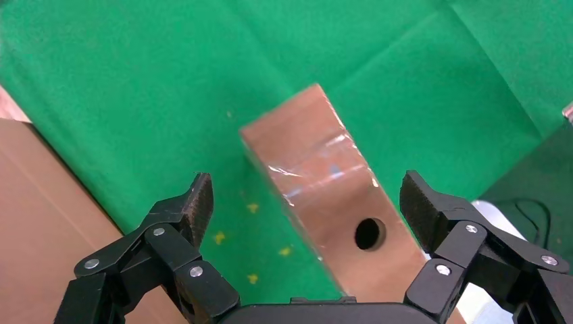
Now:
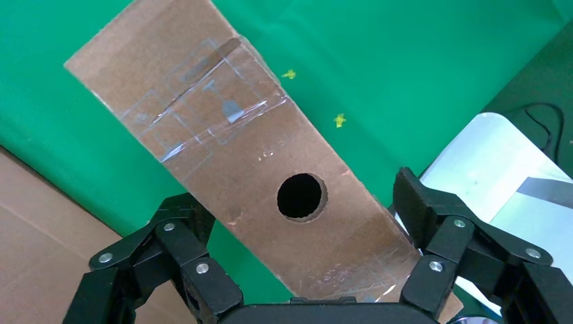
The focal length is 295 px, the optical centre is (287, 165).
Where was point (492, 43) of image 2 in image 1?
[487, 145]
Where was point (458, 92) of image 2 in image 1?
[458, 180]
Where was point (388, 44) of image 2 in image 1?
[403, 134]
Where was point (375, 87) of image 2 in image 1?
[389, 166]
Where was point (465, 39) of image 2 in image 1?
[465, 138]
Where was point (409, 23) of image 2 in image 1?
[421, 120]
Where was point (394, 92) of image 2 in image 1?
[404, 172]
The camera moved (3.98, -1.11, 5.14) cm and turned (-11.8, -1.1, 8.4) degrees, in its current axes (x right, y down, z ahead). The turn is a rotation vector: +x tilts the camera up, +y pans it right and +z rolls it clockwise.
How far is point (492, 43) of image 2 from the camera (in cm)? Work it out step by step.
Match in image 1: (487, 145)
Lens distortion: small
With the camera's turn undone = (487, 145) rotated by (11.8, 1.1, -8.4) degrees = (495, 50)
Parallax in y = 50 - 43 = 7 px, too small to triangulate
Depth by eye ≈ 36.5 cm
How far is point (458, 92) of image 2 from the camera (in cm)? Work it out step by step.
Match in image 1: (458, 180)
Lens distortion: small
With the camera's turn undone = (458, 180) rotated by (11.8, 1.1, -8.4) degrees = (465, 92)
Parallax in x = 465 - 458 = 7 px, too small to triangulate
Depth by eye ≈ 37.3 cm
